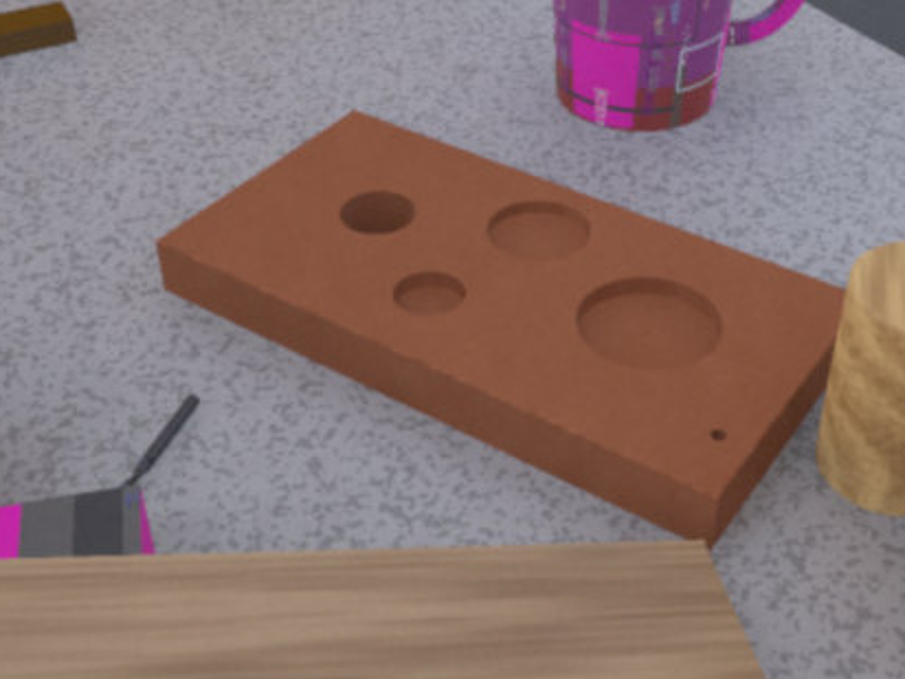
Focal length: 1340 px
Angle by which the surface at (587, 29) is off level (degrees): 87
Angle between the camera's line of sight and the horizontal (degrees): 40
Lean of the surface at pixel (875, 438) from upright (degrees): 0
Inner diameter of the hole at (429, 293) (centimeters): 2
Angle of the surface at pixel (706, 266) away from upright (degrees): 90
